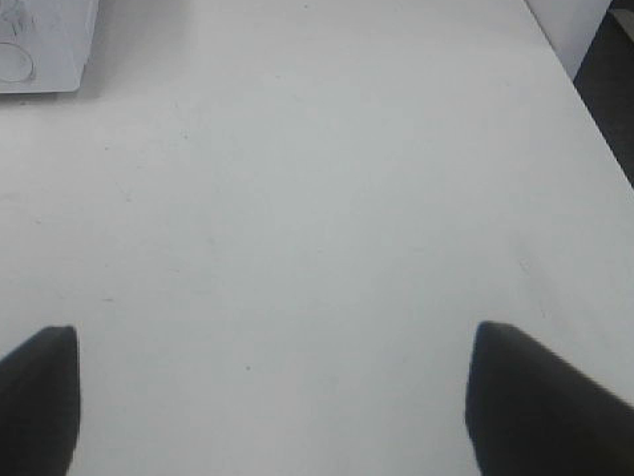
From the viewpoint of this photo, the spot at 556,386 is 97 millimeters away.
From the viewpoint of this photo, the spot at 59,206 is 446 millimeters away.
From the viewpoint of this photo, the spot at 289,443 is 358 millimeters away.
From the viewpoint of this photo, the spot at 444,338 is 404 millimeters away.
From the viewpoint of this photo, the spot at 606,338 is 413 millimeters away.
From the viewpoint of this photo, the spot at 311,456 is 355 millimeters away.
